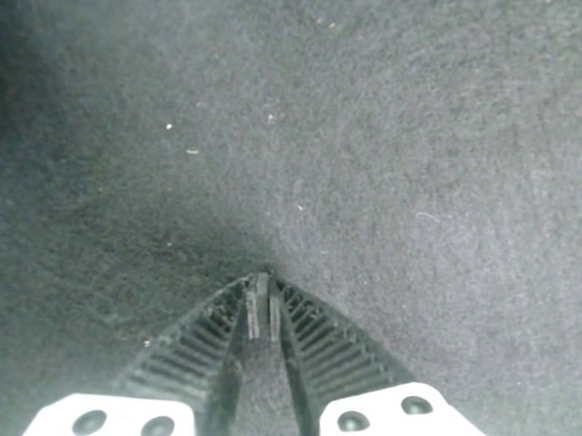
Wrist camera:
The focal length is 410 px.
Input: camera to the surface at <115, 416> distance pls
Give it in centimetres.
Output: About 7.4 cm
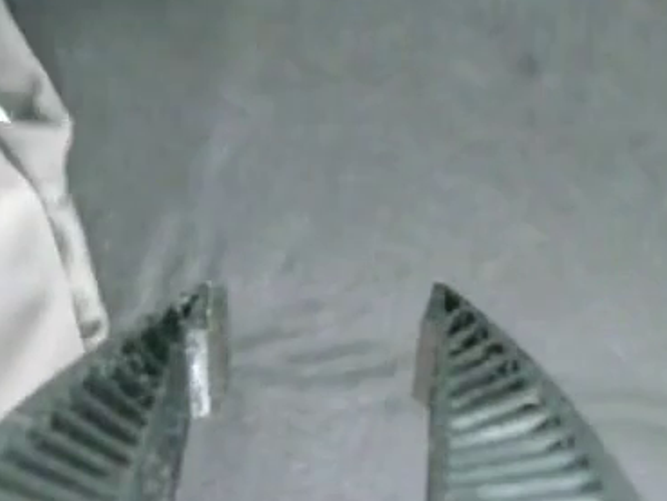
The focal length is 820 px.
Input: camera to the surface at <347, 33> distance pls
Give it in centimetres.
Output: About 19.7 cm
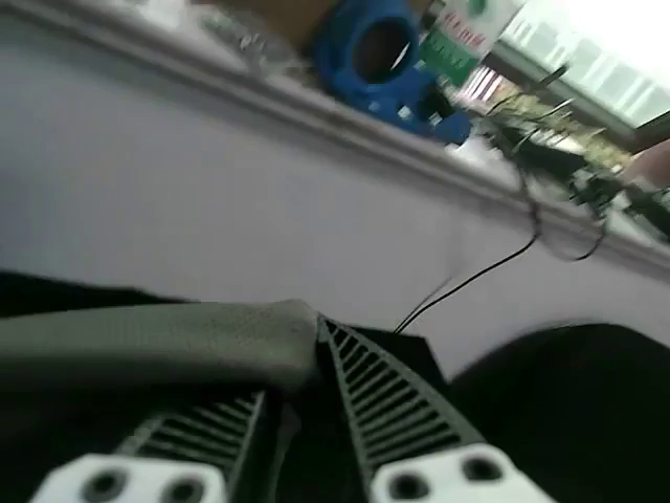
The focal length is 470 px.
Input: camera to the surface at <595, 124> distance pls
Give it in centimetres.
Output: About 95.4 cm
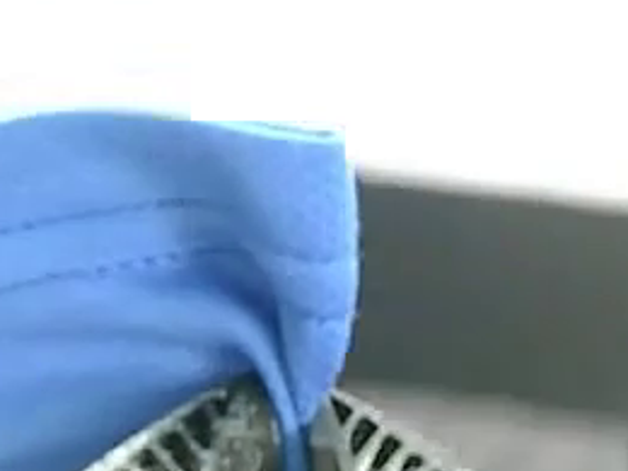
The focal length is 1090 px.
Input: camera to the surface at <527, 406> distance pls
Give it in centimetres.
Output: About 44.3 cm
